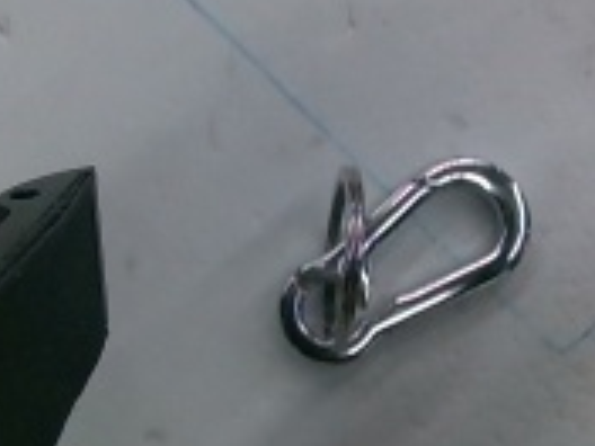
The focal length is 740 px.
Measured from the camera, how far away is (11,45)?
15.0cm

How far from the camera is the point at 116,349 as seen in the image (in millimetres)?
134

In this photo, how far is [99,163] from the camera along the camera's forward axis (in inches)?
5.63

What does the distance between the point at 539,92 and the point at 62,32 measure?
0.317 ft

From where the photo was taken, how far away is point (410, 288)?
0.13 metres

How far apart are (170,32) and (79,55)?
0.064ft

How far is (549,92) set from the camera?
139 millimetres

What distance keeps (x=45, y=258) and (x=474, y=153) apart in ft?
0.28

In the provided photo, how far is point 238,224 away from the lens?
13.8 centimetres

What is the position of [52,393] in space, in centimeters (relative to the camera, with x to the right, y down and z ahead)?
(-2.8, 2.0, 8.5)

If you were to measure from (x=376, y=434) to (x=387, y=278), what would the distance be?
27mm

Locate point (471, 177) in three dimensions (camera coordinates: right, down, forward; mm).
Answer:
(32, -9, 135)

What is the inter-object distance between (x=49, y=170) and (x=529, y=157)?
0.09m

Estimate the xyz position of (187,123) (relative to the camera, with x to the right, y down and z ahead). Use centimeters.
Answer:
(-2.2, -2.0, 14.3)

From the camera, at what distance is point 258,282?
135 mm

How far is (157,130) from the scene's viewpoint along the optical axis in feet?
0.47

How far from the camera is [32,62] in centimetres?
14.9

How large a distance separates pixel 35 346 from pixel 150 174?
6.5cm
